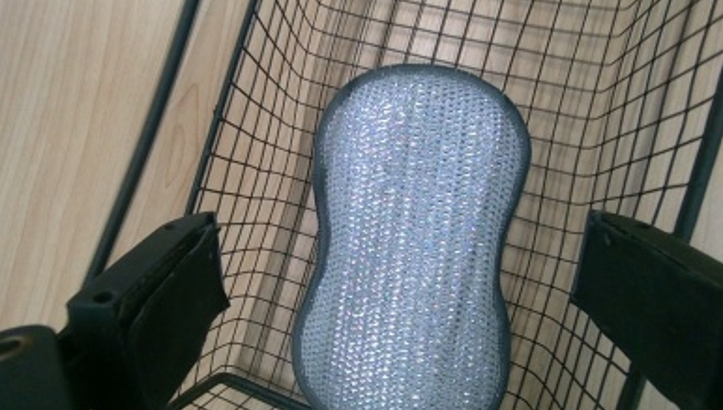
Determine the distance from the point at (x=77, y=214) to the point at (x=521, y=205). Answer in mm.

254 mm

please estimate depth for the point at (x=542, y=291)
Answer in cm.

19.1 cm

